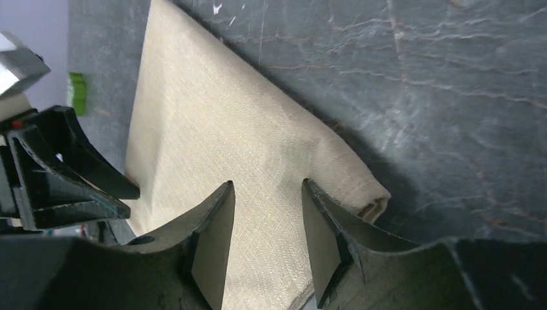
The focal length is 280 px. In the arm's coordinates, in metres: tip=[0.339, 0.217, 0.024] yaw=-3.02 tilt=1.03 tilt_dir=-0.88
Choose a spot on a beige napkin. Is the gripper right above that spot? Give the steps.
Beige napkin: pixel (221, 129)
Where the gripper would land: (286, 183)
Error right in the image ≈ -0.062 m
Error up in the image ≈ 0.031 m
Image right, in the arm's axes = (cos(yaw), sin(yaw)) = (cos(-3.02), sin(-3.02)) = (-0.993, -0.121)
Image up, in the arm's axes = (-sin(yaw), cos(yaw)) = (0.121, -0.993)
Move = error right × image right + error up × image up = -0.062 × (-0.993, -0.121) + 0.031 × (0.121, -0.993) = (0.065, -0.023) m
Goal = tip + move = (0.339, 0.217) + (0.065, -0.023) = (0.404, 0.194) m
Distance to move = √(0.065² + (-0.023)²) = 0.069 m
Lined up (within 0.02 m)? 0.069 ≥ 0.02, so no
